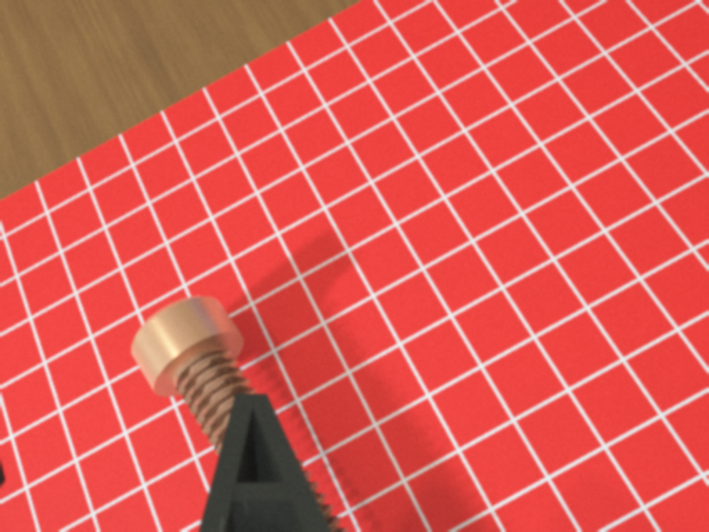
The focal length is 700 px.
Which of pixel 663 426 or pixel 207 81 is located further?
pixel 207 81

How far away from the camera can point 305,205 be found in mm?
197

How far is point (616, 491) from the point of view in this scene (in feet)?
0.516

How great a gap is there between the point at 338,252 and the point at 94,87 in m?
0.102

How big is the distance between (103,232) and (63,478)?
6.9 cm

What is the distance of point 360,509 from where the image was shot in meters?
0.166

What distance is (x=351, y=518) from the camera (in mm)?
166

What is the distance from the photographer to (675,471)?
0.513ft

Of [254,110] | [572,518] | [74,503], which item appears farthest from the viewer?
[254,110]

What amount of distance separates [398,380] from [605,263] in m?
0.059

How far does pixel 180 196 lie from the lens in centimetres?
20.6

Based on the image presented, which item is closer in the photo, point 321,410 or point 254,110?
point 321,410

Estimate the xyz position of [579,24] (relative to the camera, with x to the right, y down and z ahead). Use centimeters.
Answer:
(6.4, -6.9, 20.0)

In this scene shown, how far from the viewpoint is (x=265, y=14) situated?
8.78 inches

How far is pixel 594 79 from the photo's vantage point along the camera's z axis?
0.193 m

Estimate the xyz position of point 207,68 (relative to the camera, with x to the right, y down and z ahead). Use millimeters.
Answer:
(-46, -62, 220)

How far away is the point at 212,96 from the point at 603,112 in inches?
4.49
